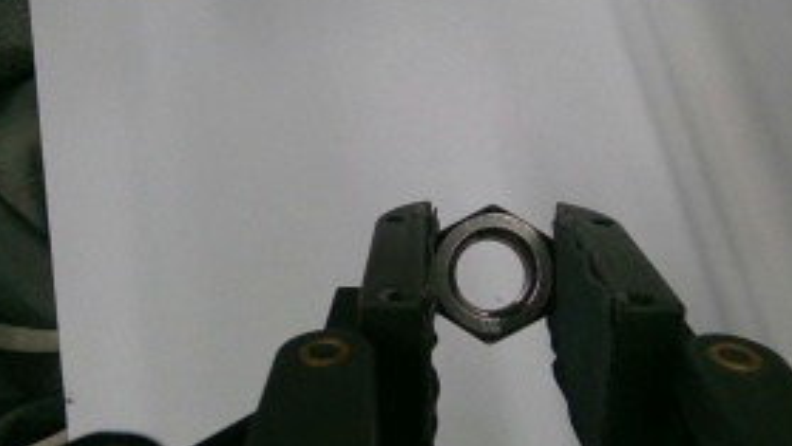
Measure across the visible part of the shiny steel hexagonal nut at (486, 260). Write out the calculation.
Actual span: about 1.8 cm
Opposite edges: (465, 217), (520, 327)
Apparent span = sqrt((520 - 465)^2 + (327 - 217)^2) = 123 px
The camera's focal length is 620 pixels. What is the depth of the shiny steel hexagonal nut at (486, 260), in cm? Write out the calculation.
Distance = focal length * actual span / apparent span = 620 * 1.8 / 123 = 9.1 cm
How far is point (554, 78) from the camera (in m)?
0.178
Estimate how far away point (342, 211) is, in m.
0.181
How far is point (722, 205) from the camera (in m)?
0.161
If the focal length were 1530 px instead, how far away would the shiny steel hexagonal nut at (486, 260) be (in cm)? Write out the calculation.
Distance = focal length * actual span / apparent span = 1530 * 1.8 / 123 = 22.4 cm
